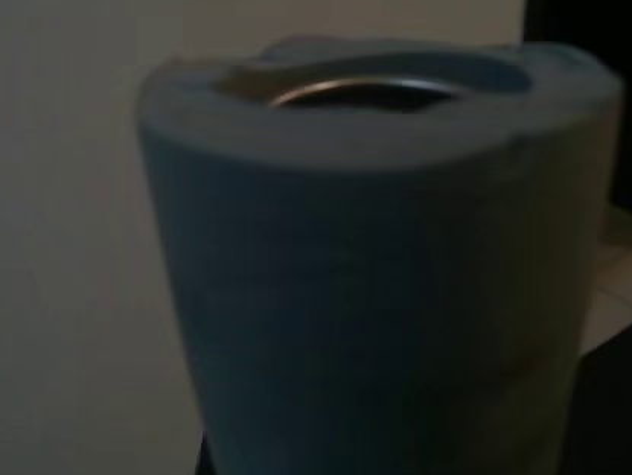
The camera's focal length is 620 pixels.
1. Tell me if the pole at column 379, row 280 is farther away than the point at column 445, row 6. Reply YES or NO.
NO
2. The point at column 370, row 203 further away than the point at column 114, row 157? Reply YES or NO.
NO
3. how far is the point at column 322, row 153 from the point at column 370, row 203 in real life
Somewhere around 0.014 m.
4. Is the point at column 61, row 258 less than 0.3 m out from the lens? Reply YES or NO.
NO
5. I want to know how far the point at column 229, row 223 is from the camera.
Maybe 0.127 m.
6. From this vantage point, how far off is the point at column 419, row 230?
The depth is 0.138 m.
